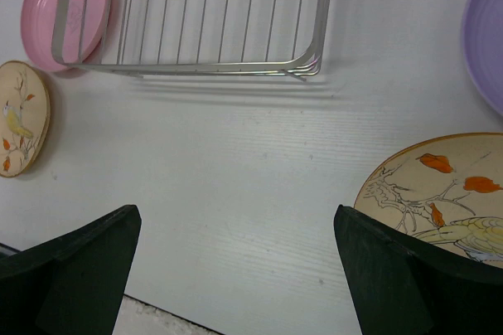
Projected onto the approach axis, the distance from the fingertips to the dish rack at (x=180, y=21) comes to 344 mm.
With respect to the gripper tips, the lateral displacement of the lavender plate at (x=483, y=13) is 216 mm to the right.
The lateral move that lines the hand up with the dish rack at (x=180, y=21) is 75 mm to the left.
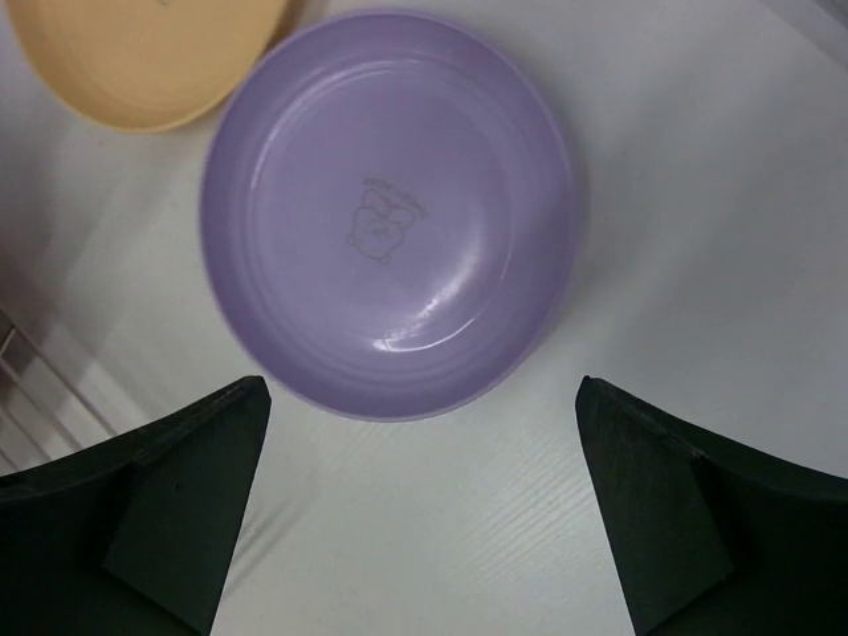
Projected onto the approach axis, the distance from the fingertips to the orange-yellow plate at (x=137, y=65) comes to 243 mm.
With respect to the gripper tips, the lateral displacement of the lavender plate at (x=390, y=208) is 17 mm to the left.
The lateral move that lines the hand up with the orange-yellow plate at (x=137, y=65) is 177 mm to the left.
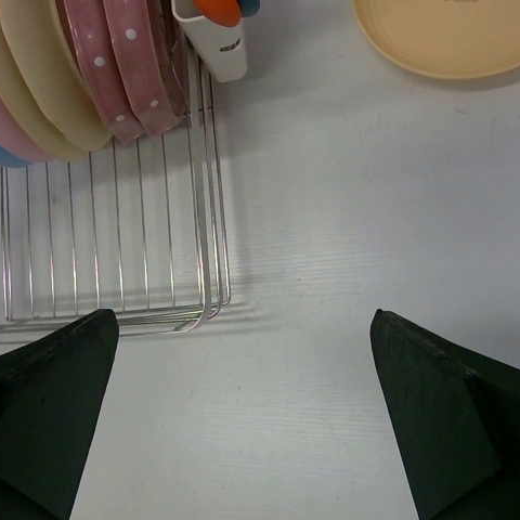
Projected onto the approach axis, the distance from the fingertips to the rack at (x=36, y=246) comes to 259 mm.
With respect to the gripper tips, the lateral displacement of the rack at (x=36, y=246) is 246 mm to the left.
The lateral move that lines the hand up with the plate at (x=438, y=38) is 171 mm to the right.
